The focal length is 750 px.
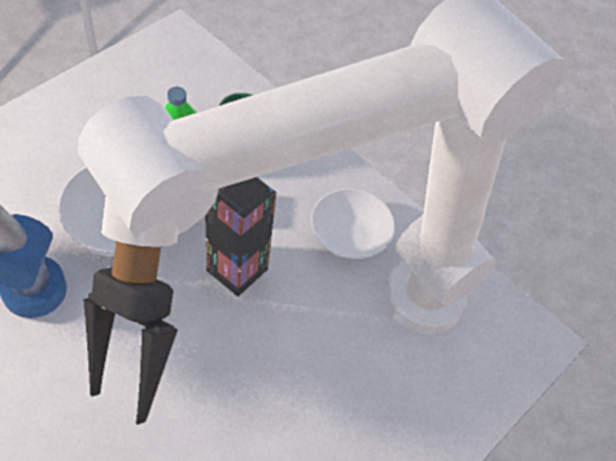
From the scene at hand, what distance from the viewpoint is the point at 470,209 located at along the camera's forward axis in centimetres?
91.5

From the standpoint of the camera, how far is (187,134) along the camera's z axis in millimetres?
727

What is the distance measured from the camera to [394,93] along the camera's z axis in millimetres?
705

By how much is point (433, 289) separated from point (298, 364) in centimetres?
23.6

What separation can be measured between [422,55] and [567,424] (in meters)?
1.610

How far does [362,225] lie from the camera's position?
129.8cm

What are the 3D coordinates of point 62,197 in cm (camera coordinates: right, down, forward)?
(-39.0, -5.2, 119.7)

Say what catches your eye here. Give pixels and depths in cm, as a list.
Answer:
- bowl (352, 223): 129.9 cm
- box (240, 233): 104.8 cm

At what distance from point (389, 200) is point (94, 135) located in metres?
0.699

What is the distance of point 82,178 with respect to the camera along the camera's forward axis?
4.042ft

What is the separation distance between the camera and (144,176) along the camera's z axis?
705mm

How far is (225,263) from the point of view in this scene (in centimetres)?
115.0

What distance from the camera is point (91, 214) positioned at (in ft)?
4.095

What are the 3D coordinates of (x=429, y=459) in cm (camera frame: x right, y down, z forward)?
(17.8, 33.3, 108.4)
